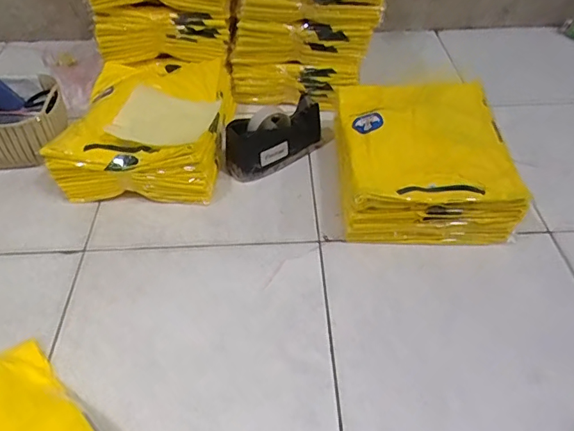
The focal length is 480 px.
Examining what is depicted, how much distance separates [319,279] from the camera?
0.749 m

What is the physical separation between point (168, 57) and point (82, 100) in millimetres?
233

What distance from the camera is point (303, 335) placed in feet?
2.240

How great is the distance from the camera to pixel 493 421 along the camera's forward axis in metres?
0.598

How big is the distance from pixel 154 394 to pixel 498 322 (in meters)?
0.499

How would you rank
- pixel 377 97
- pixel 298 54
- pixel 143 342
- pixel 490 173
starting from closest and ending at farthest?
pixel 143 342 < pixel 490 173 < pixel 377 97 < pixel 298 54

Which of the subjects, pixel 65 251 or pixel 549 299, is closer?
pixel 549 299

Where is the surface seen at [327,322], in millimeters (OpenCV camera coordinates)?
(59, 156, 696)

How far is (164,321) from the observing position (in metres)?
0.697

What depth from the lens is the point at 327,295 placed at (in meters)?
0.731

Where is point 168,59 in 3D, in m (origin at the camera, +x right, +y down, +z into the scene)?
(-0.257, -0.337, 1.046)

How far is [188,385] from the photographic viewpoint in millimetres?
633

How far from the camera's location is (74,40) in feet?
4.275

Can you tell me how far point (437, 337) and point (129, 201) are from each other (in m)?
0.574

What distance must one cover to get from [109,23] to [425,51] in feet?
2.367

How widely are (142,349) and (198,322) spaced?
85mm

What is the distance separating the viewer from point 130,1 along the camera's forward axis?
94.3 centimetres

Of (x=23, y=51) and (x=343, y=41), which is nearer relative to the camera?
(x=343, y=41)

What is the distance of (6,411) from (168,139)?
0.504m

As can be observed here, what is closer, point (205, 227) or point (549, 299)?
point (549, 299)

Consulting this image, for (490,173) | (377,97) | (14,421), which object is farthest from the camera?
(377,97)

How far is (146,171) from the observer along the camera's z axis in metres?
0.830

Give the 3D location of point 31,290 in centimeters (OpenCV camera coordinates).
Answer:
(-39.5, 11.6, 74.1)
